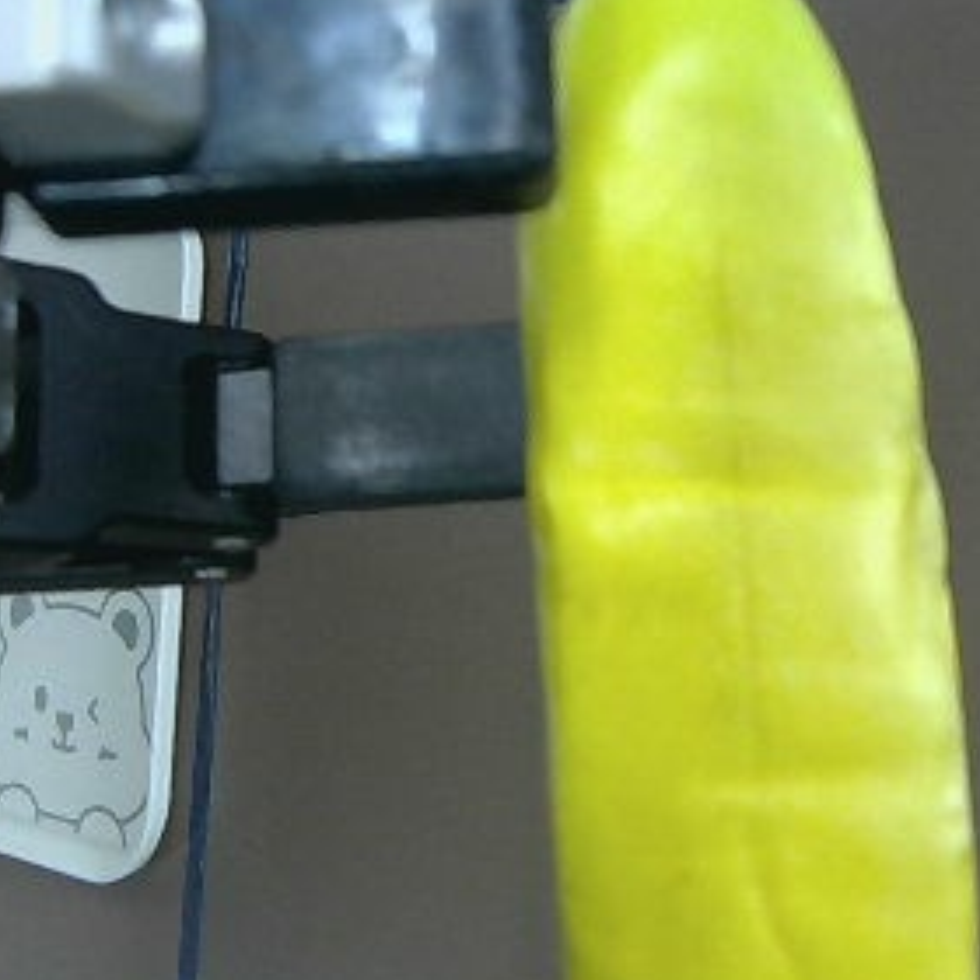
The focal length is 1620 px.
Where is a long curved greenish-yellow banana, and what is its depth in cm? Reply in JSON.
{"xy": [747, 614], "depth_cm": 11.9}
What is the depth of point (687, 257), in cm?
12.3
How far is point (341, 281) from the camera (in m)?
0.569
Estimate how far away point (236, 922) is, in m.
0.581
